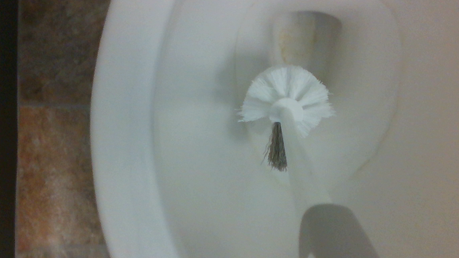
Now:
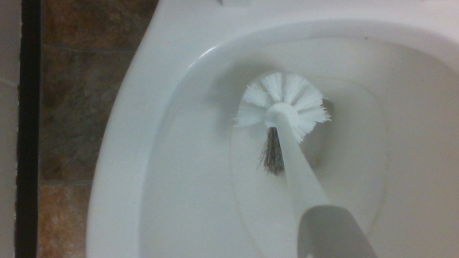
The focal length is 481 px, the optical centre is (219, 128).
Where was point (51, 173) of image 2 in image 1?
[31, 94]
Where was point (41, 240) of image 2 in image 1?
[21, 163]
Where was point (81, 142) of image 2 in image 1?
[63, 62]
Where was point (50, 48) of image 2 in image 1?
out of view
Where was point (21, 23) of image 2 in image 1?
out of view
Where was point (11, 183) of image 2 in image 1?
out of view
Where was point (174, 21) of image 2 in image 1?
out of view
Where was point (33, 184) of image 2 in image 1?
[12, 103]
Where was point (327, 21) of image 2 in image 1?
out of view
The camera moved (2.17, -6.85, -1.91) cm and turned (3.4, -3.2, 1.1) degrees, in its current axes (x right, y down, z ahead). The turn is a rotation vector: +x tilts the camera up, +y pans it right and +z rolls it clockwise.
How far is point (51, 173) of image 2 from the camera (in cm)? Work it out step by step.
Same point in image 1: (31, 94)
Lens distortion: small
Without the rotation = (31, 94) rotated by (-3.4, 3.2, -1.1) degrees = (61, 126)
Disparity in y = 126 - 173 = -47 px
Pixels from centre = 126 - 128 = -2 px
Depth = (focal length * move down - pixels from centre * move ahead) / disparity = (481 * (-6.85) - (-2) * (-1.91)) / (-47) = (-3294.85 - 3.82) / (-47) = -3298.67 / (-47) = 70.2 cm
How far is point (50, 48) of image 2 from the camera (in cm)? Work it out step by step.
Same point in image 1: out of view, so can't triangulate
Depth: about 72.5 cm
